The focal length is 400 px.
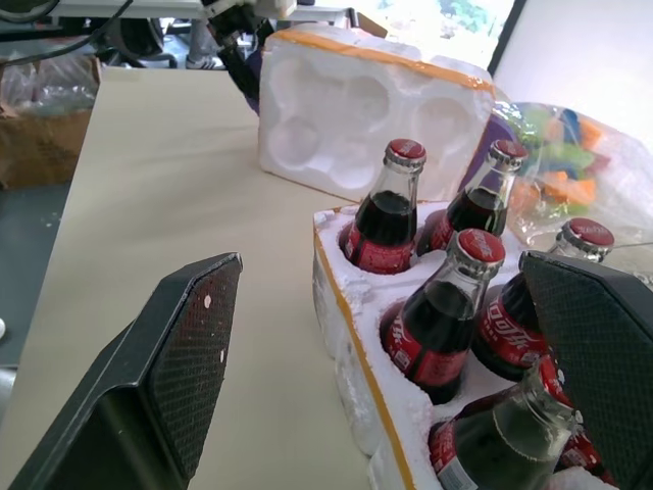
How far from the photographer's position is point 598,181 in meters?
0.570

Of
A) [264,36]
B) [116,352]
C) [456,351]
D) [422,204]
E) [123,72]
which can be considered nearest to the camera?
[116,352]

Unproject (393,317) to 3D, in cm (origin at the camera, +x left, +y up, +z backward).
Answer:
(-4.9, -5.0, -27.6)

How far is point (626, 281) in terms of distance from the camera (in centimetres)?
7.3

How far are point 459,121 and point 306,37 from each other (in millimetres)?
183

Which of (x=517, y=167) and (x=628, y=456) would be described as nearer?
(x=628, y=456)

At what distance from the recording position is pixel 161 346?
2.45 inches

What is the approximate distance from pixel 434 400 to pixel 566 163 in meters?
0.480

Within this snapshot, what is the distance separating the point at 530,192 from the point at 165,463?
56.2 cm

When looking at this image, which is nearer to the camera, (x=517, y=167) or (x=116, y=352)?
(x=116, y=352)

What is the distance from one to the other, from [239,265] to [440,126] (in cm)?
37.8

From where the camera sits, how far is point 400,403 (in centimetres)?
22.7

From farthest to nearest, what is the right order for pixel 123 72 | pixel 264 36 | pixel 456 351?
pixel 123 72
pixel 264 36
pixel 456 351

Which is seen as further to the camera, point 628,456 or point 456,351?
point 456,351

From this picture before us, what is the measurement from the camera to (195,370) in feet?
0.237

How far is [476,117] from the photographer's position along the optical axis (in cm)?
41.6

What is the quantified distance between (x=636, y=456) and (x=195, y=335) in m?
0.076

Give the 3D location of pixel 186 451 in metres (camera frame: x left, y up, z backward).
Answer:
(0.023, -0.036, -0.068)

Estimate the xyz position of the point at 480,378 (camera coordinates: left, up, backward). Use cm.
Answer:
(-10.8, -9.1, -27.3)

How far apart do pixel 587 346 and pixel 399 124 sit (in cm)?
39.1

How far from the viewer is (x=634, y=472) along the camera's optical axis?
0.064 m

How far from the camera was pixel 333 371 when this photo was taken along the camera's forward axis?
1.163 ft

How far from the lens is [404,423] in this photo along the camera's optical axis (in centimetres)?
21.9
